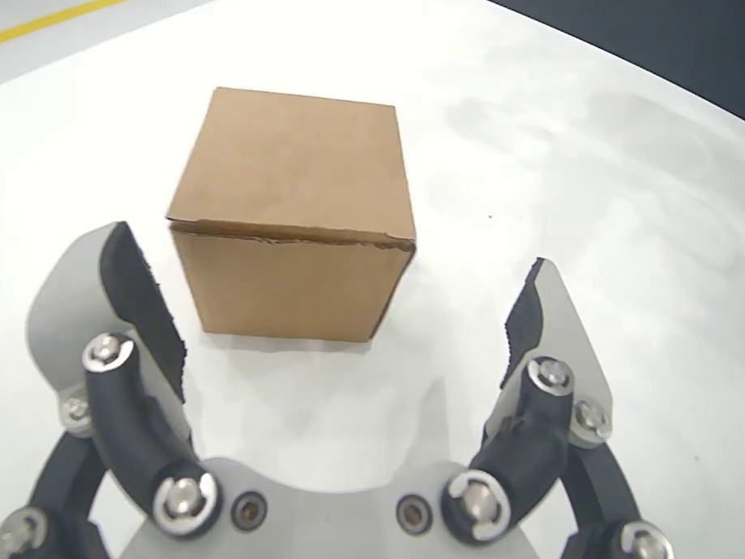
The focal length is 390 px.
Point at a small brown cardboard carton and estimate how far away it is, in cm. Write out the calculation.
Position in the image: (291, 213)
Edge pixels: (170, 207), (413, 223)
Size in pixels = sqrt((413 - 170)^2 + (223 - 207)^2) = 244 px
Real size ≈ 8.1 cm
Distance = focal length * real size / size in pixels = 390 * 8.1 / 244 = 12.9 cm
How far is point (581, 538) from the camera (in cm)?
7.0
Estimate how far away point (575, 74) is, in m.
0.39
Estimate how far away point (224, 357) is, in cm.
18.5
